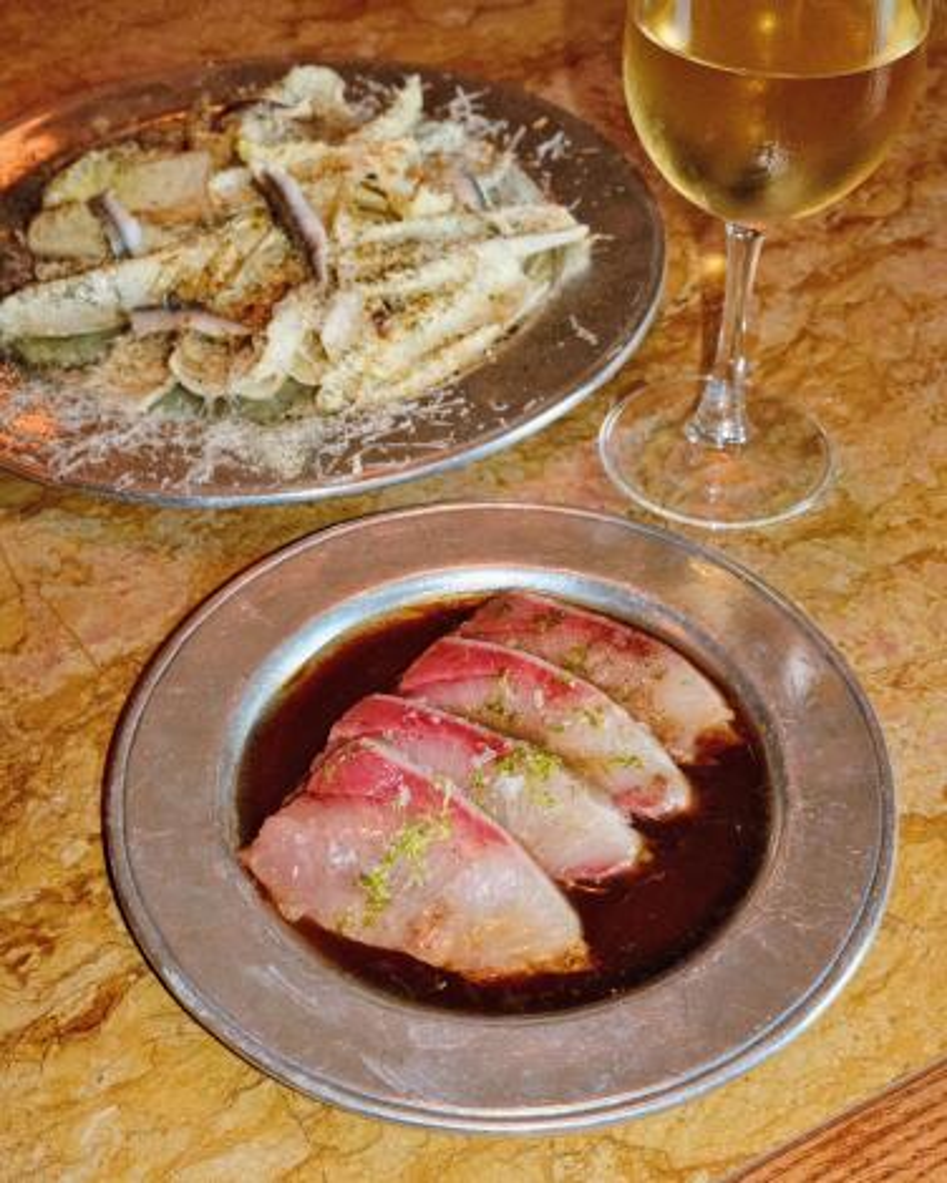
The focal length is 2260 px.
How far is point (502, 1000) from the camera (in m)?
0.60
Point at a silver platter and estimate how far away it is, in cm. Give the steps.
Location: (462, 1048)
Opposite edges: (107, 814), (885, 844)
Size in pixels = √((885 − 107)² + (844 − 814)²) = 779 px
True size ≈ 21.7 cm
Distance from the camera = focal length × true size ÷ size in pixels = 2260 × 21.7 ÷ 779 = 63.0 cm
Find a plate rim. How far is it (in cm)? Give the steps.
Location: (532, 1111)
Opposite edges: (102, 801), (880, 922)
Size in pixels = √((880 − 102)² + (922 − 801)²) = 787 px
True size ≈ 20.5 cm
Distance from the camera = focal length × true size ÷ size in pixels = 2260 × 20.5 ÷ 787 = 58.9 cm
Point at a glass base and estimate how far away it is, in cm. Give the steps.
Location: (714, 471)
Opposite edges: (600, 441), (829, 479)
Size in pixels = √((829 − 600)² + (479 − 441)²) = 232 px
True size ≈ 8.1 cm
Distance from the camera = focal length × true size ÷ size in pixels = 2260 × 8.1 ÷ 232 = 78.9 cm
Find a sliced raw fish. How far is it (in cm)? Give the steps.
Location: (414, 872)
Opposite edges: (283, 809), (588, 952)
Size in pixels = √((588 − 283)² + (952 − 809)²) = 337 px
True size ≈ 9.2 cm
Distance from the camera = focal length × true size ÷ size in pixels = 2260 × 9.2 ÷ 337 = 61.7 cm
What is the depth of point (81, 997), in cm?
62.7
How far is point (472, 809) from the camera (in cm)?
62.3
